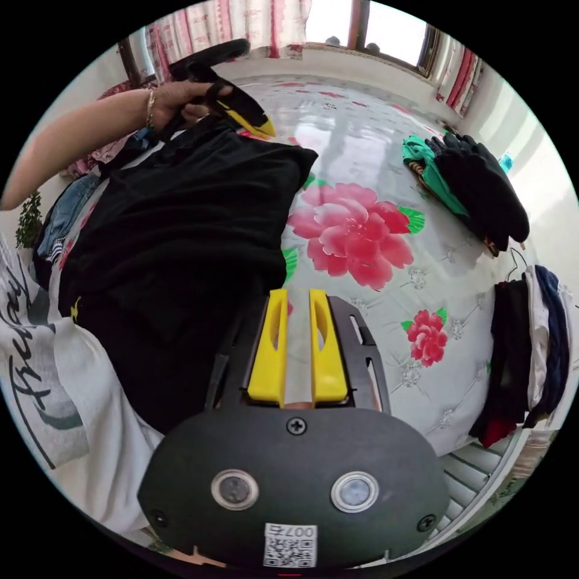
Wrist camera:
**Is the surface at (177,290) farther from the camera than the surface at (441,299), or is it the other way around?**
The surface at (441,299)

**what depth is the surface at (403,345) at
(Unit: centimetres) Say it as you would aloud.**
Twenty centimetres

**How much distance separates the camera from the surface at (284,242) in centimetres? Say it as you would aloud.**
Twenty-four centimetres

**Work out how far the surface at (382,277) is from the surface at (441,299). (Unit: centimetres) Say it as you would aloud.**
Twelve centimetres

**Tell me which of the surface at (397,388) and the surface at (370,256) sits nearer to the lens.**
The surface at (397,388)

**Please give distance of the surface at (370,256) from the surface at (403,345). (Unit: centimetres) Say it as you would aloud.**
Fourteen centimetres

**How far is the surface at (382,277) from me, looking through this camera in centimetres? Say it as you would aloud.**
Twenty-two centimetres

